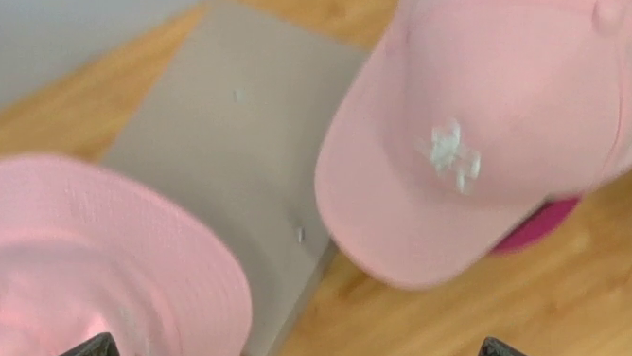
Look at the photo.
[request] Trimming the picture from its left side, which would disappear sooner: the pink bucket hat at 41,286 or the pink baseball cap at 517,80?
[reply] the pink bucket hat
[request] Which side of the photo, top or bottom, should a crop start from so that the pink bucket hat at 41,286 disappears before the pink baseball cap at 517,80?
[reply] bottom
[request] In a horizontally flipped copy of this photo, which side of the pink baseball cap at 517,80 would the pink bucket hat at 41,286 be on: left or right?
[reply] right
